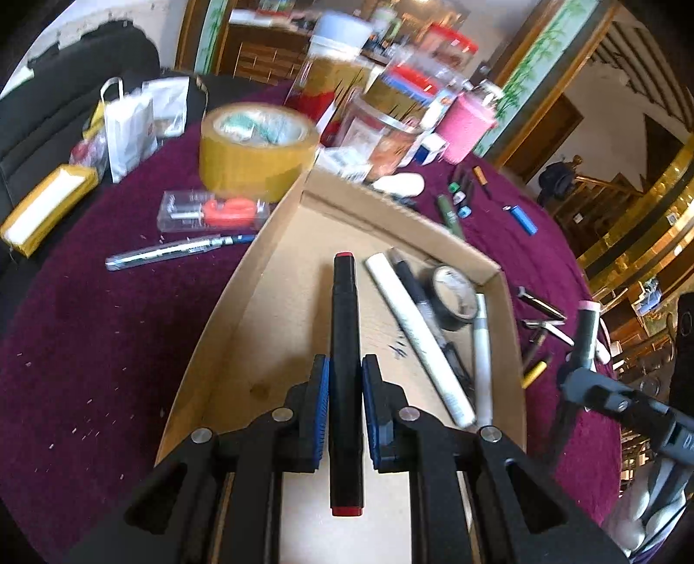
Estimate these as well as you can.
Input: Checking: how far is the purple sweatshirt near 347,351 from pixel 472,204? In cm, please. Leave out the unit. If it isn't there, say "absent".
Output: absent
Input: How far away from the viewer does the silver pen near 174,252 sit? In cm, please. Leave out the unit. If it isn't there, say "absent".
Output: 15.0
Input: Where along the depth axis is the long white marker near 417,339, counting from the camera? In cm, please. Leave out the unit. If it isn't there, say "absent".
Output: 18.0
Input: What is the true 3D distance from pixel 420,375 to pixel 369,398? In cm, please. Leave out the unit.
Output: 9.8
Input: Compare the depth of pixel 451,416 and the slim white pen near 480,347. Which is farther? If it isn't there, say "absent".
Output: slim white pen near 480,347
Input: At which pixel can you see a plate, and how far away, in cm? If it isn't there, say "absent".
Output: absent
